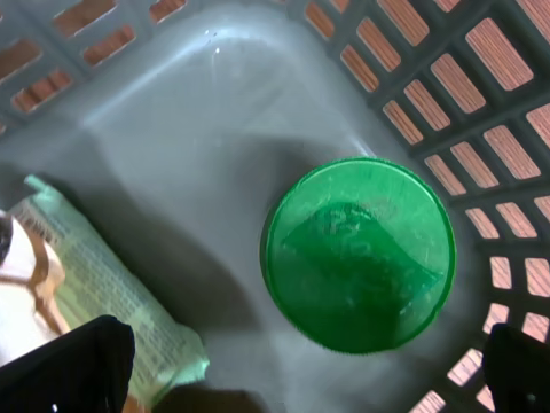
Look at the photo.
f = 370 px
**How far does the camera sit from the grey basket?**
approx. 20.6 cm

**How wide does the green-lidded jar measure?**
approx. 6.4 cm

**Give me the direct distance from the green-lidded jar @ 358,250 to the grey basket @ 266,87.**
approx. 12.1 cm

